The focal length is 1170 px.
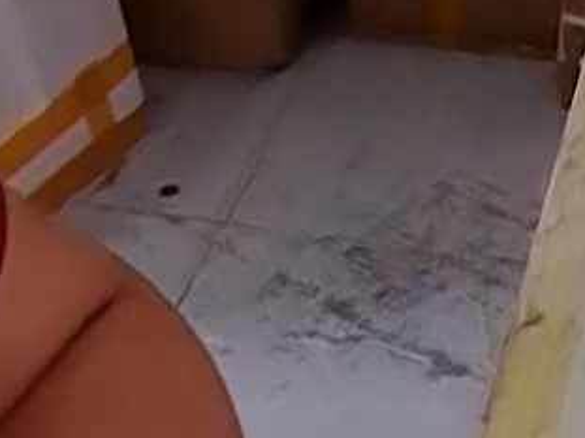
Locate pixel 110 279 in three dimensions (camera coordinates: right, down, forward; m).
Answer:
(-0.049, 0.017, 0.335)

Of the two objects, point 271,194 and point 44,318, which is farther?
point 271,194

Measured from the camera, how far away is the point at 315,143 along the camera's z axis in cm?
160.1

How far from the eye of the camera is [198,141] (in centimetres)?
166.5

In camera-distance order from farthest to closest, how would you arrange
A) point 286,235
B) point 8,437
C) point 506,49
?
point 506,49 > point 286,235 > point 8,437

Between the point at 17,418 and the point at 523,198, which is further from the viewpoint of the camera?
the point at 523,198

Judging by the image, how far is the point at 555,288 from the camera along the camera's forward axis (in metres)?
0.323

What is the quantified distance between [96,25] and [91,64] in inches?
3.25

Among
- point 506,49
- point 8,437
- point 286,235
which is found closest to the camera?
point 8,437

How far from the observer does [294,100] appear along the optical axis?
5.539ft

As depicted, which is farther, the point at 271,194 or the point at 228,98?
the point at 228,98

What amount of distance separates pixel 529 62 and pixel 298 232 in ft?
1.478

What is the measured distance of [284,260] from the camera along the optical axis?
144.0 cm

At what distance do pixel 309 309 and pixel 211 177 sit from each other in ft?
1.096

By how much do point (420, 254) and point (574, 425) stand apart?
3.643 feet

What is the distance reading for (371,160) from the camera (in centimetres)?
156.9

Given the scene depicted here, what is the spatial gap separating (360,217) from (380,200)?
1.98 inches

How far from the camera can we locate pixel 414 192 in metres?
1.507

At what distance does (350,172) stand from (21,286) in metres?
1.248

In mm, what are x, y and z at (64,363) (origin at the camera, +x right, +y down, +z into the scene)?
(-58, 38, 319)

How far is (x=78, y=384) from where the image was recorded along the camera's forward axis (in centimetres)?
31.5

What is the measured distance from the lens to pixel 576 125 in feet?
1.260

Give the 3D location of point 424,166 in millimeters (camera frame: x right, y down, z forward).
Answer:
(174, -70, 1559)
